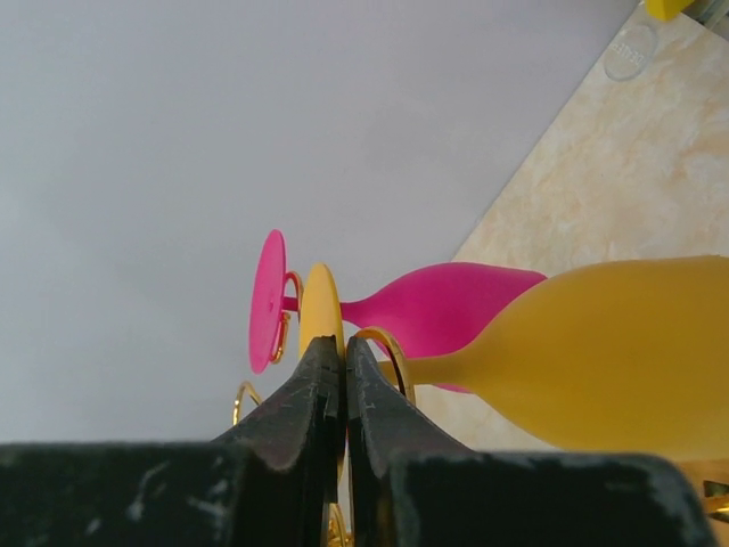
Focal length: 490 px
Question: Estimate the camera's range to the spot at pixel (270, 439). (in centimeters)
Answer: 7

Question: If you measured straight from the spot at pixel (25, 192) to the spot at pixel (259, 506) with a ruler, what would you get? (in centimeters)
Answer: 55

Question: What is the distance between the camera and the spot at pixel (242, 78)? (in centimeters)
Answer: 44

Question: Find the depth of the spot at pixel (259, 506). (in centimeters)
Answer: 4

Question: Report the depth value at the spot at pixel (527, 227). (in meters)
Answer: 0.57

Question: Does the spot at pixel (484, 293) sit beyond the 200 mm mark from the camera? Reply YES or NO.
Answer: YES

